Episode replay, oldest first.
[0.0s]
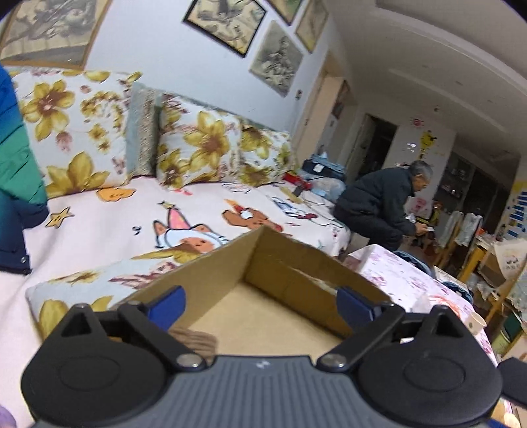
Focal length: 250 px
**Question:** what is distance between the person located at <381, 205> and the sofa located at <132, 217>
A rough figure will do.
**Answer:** ~47 inches

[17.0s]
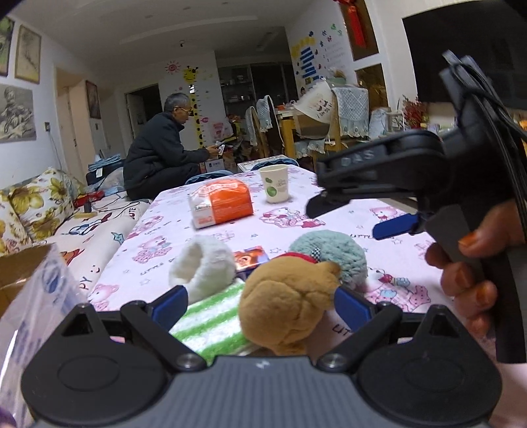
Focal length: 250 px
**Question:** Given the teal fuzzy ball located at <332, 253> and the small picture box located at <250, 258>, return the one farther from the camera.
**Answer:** the small picture box

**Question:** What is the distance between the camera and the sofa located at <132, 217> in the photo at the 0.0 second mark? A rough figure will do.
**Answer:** ~20 inches

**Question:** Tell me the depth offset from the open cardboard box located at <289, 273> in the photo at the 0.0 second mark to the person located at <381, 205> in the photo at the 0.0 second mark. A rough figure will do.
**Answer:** ~37 inches

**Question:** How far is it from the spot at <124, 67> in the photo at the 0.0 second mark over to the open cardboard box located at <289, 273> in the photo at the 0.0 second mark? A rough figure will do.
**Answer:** ~34 inches

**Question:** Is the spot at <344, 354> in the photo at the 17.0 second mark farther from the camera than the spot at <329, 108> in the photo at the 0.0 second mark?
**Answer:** no

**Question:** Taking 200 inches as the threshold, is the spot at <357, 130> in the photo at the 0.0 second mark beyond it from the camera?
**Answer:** no

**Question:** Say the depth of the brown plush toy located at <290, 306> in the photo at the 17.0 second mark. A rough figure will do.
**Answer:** ~5 inches

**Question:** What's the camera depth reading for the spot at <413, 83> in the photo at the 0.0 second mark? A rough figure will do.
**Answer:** ~81 inches

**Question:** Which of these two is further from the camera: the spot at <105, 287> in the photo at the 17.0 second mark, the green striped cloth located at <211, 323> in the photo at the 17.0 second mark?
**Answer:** the spot at <105, 287> in the photo at the 17.0 second mark

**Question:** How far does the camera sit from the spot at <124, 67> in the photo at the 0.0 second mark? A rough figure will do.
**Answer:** ~24 inches

